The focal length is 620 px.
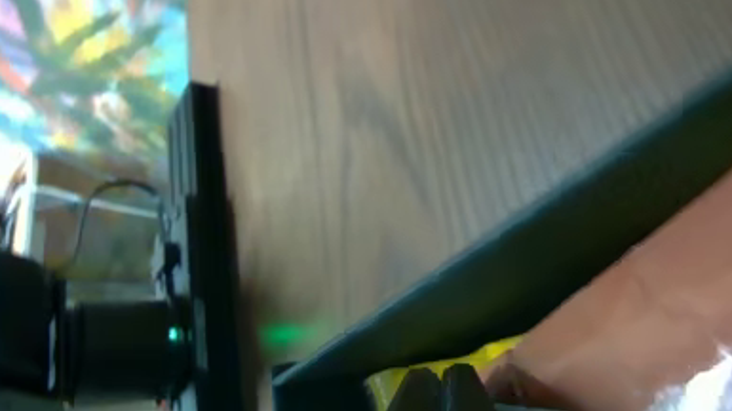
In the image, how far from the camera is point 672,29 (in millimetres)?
162

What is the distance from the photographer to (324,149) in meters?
0.335

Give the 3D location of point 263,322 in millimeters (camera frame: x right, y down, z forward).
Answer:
(-59, 69, 378)

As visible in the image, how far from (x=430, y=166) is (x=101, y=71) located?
1.292m

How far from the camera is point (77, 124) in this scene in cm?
151.7

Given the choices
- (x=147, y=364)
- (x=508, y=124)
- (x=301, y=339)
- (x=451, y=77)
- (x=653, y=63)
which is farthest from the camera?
(x=147, y=364)

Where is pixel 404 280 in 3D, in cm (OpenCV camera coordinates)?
(1.7, 3.1, 25.9)

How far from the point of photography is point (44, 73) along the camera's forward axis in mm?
1353

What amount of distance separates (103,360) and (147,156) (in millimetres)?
1380

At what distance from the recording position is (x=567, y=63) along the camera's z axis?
0.638ft

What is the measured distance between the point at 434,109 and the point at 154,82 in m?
1.289

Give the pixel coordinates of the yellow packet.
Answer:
(485, 360)

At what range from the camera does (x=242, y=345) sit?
1.310 feet

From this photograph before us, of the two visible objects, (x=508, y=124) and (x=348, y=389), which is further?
(x=508, y=124)

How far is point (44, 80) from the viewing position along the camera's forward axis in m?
1.375

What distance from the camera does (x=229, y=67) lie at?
484mm

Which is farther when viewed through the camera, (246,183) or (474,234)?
(246,183)

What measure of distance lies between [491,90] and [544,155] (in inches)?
1.52
